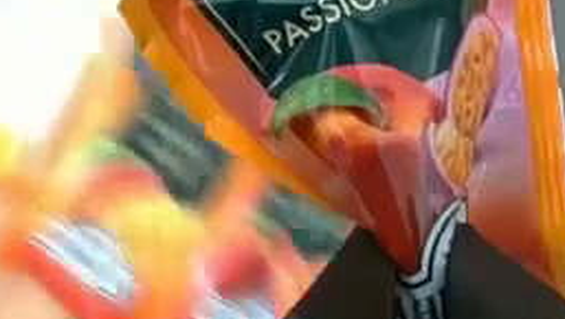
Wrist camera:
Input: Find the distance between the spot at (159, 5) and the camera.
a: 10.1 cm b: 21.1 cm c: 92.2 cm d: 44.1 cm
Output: a
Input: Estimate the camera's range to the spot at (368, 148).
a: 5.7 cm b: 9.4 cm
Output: b
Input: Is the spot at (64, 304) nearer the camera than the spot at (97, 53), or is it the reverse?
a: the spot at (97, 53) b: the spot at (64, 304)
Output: b
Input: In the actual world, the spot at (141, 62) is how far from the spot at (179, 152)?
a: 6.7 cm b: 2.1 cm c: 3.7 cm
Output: c
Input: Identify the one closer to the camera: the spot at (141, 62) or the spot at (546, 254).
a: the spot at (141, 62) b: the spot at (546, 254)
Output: b
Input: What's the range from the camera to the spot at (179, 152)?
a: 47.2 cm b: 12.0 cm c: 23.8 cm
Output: c
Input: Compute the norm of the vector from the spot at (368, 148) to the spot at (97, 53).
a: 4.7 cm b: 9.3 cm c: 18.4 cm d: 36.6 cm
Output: c
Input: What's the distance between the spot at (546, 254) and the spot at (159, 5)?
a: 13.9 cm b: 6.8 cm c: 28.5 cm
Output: b
